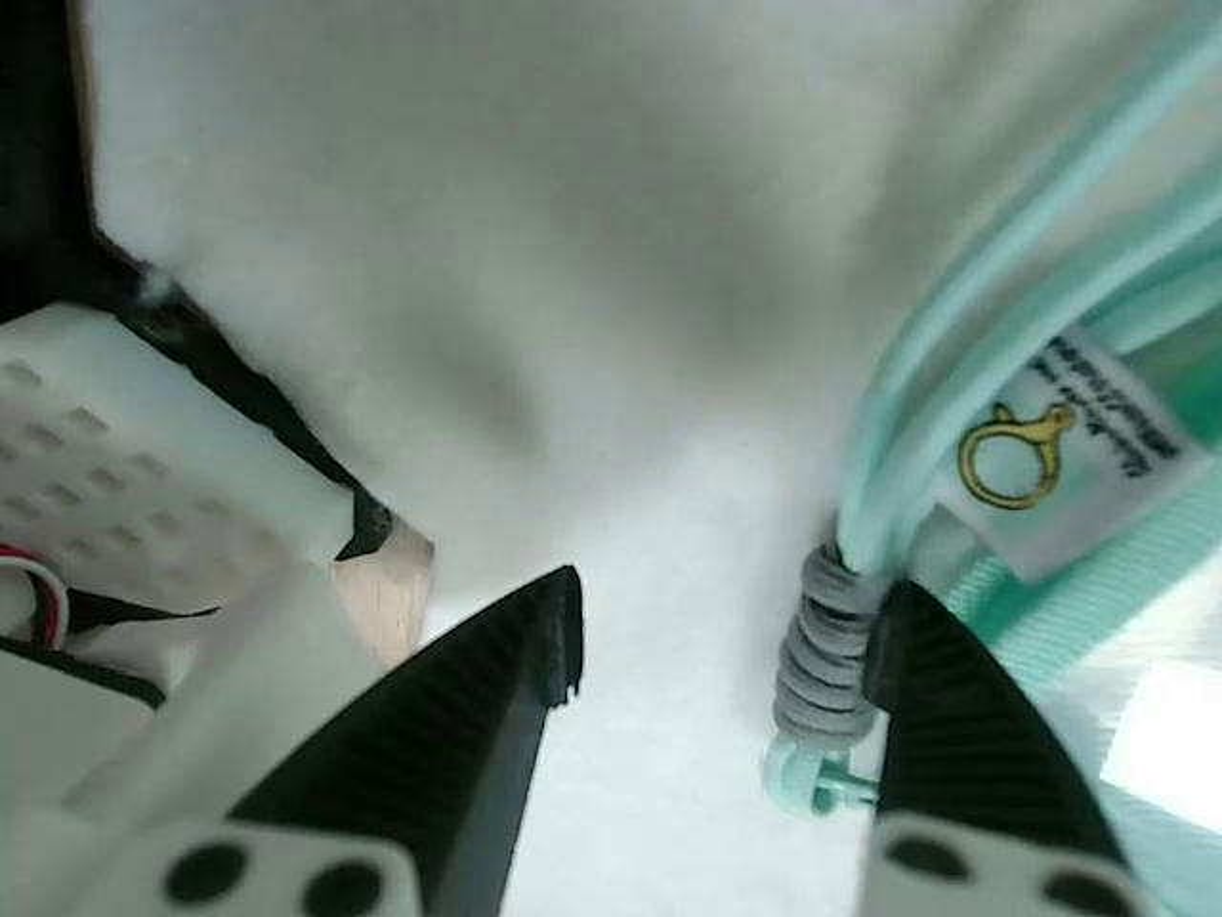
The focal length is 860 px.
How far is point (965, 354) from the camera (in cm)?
12.4
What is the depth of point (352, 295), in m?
0.132
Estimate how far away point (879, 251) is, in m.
0.120
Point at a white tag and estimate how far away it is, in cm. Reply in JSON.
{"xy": [1070, 449], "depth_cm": 12.3}
